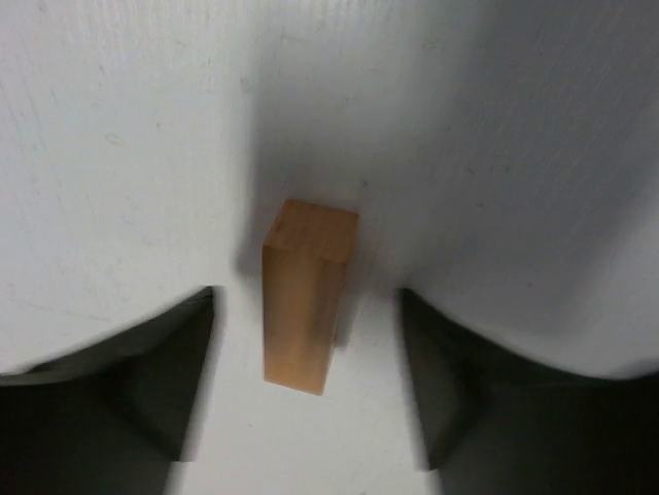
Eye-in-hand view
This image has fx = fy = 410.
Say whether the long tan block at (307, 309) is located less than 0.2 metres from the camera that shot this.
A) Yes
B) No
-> A
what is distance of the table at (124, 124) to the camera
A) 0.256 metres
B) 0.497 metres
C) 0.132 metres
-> C
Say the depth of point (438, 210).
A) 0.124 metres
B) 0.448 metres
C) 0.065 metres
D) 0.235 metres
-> A
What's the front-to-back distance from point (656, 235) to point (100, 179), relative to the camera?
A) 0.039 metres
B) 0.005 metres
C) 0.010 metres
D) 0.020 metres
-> A
